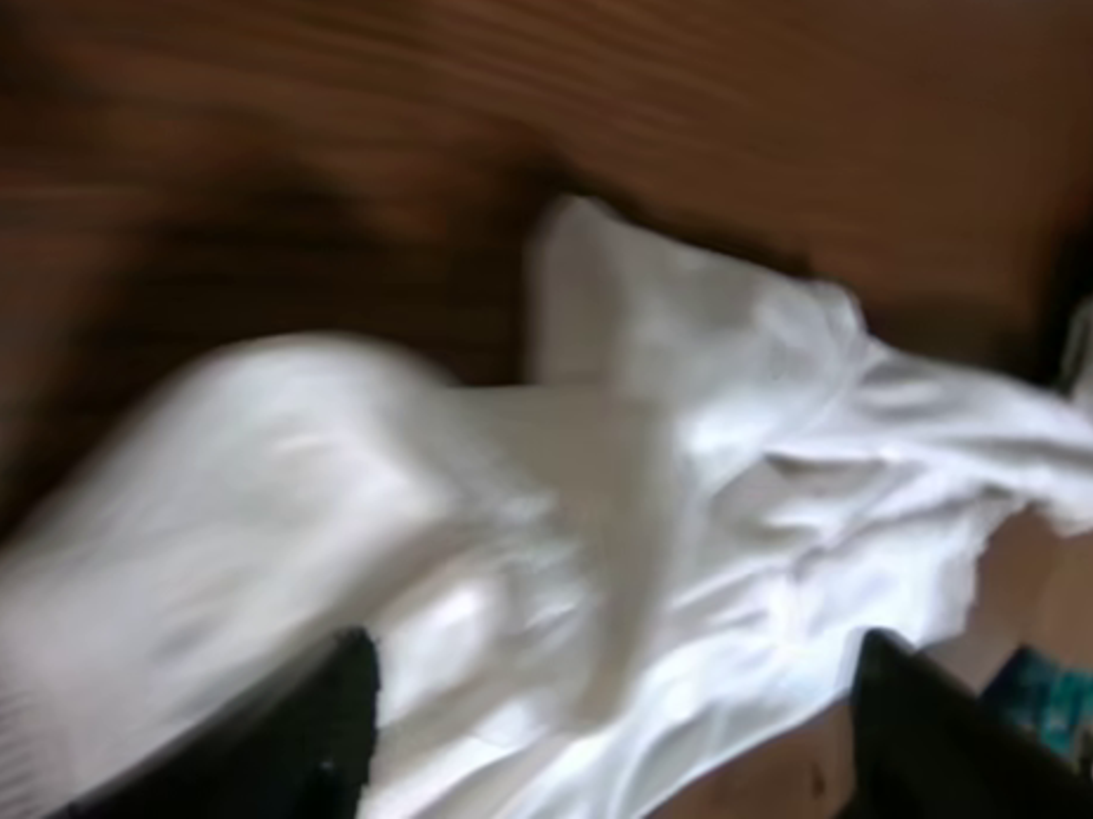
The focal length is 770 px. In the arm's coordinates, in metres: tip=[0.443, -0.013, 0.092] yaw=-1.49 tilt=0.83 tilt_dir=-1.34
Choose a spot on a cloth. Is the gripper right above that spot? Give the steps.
Cloth: pixel (730, 485)
Where the gripper would land: (254, 446)
Gap right in the image ≈ 0.162 m
Gap up in the image ≈ -0.061 m
Image right, in the arm's axes = (cos(yaw), sin(yaw)) = (cos(-1.49), sin(-1.49)) = (0.081, -0.997)
Image up, in the arm's axes = (-sin(yaw), cos(yaw)) = (0.997, 0.081)
Move = gap right × image right + gap up × image up = 0.162 × (0.081, -0.997) + (-0.061) × (0.997, 0.081) = (-0.048, -0.166) m
Target = tip + move = (0.443, -0.013) + (-0.048, -0.166) = (0.395, -0.179) m
Length of the move = √((-0.048)² + (-0.166)²) = 0.173 m
Lined up (within 0.02 m)? 0.173 ≥ 0.02, so no
